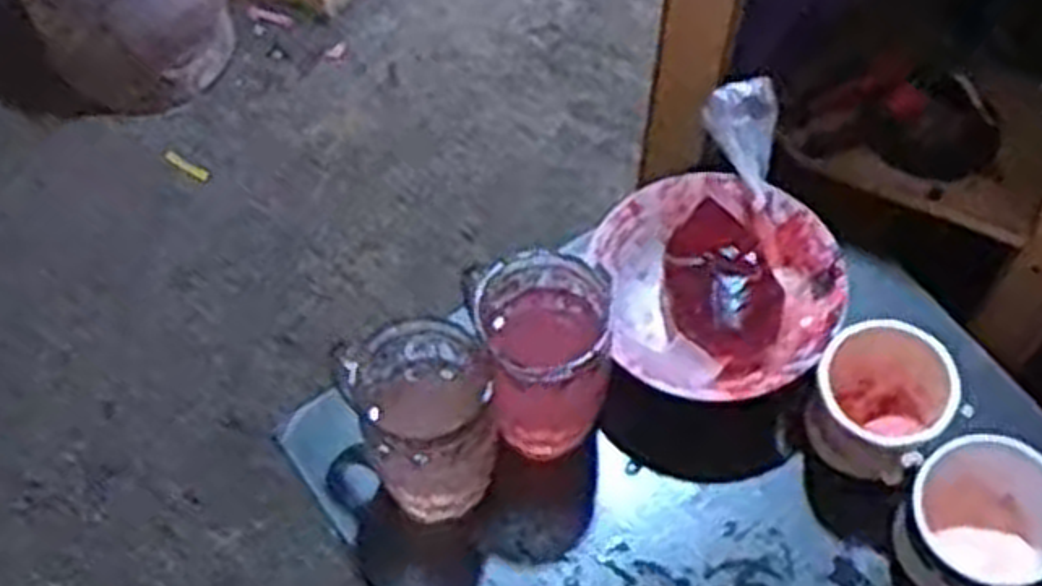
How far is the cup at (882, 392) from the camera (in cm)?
73.0
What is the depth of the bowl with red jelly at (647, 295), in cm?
76.7
